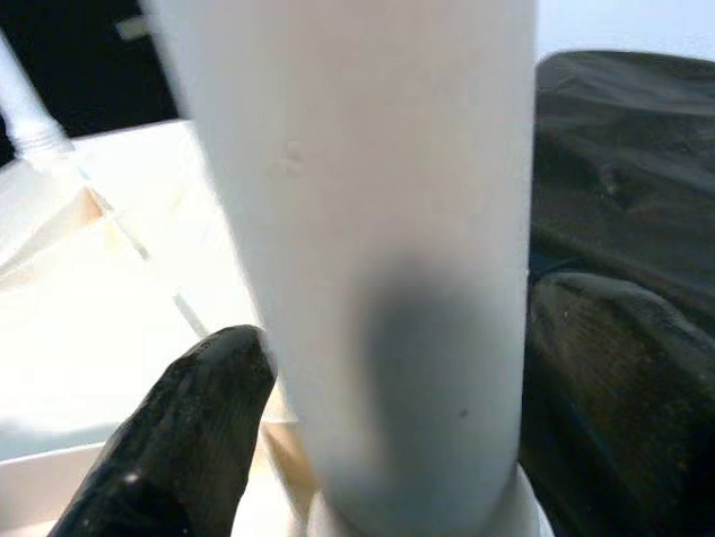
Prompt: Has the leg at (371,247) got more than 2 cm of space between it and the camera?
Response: yes

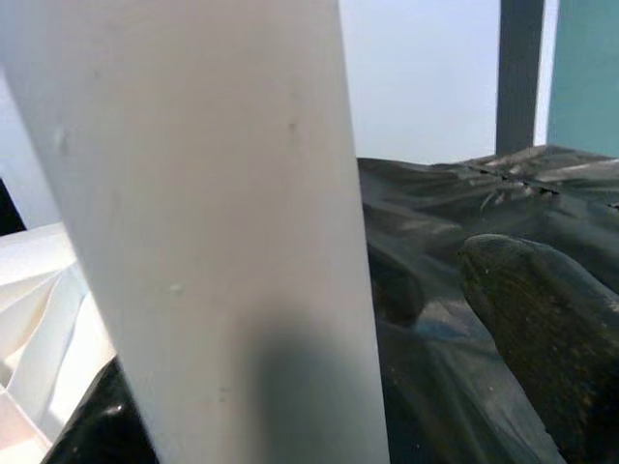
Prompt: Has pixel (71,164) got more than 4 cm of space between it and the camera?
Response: yes

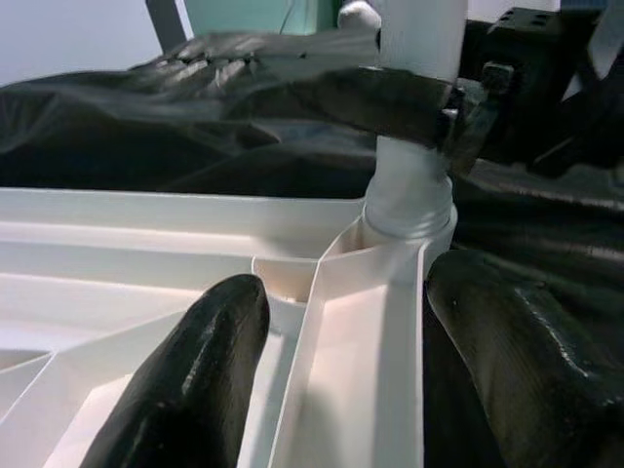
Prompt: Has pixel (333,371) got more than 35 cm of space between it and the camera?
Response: no

